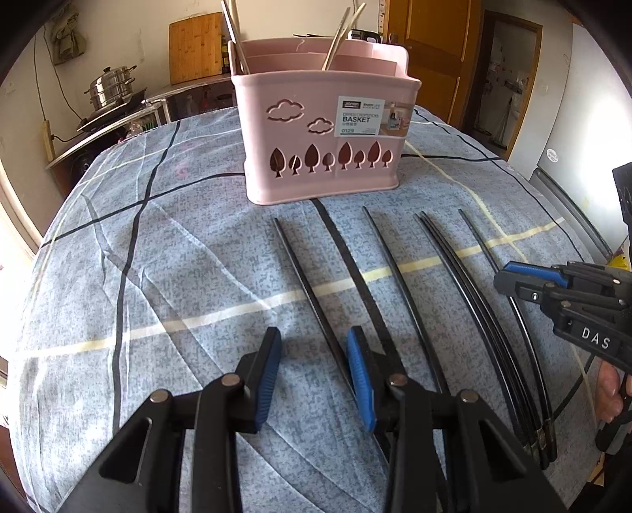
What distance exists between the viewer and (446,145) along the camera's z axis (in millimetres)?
304

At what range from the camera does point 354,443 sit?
9.3 cm

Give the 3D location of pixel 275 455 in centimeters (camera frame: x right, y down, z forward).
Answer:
(-1.7, 8.6, 8.9)

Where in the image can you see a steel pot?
[111, 87]

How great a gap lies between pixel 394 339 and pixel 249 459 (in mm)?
99

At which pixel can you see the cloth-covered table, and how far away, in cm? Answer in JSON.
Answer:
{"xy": [138, 276], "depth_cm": 14.5}

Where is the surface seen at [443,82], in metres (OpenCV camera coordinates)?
(0.869, -1.253, 1.060)

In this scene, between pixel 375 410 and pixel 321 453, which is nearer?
pixel 375 410

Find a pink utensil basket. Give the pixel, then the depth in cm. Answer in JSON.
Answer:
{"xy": [324, 134], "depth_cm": 16.3}

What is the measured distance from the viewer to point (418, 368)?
4.56 inches

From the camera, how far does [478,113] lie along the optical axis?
6.994 feet

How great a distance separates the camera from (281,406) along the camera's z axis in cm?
10.4

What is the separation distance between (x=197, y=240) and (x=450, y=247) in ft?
0.63

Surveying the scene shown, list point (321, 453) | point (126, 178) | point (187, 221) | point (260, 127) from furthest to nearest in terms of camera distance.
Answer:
point (126, 178) > point (187, 221) > point (260, 127) > point (321, 453)

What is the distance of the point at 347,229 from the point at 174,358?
0.14 metres

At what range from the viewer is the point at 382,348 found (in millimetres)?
123

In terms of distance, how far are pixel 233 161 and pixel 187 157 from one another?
0.242 feet

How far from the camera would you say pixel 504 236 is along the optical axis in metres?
0.18

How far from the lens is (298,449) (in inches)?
3.59

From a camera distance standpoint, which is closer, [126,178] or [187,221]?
[187,221]
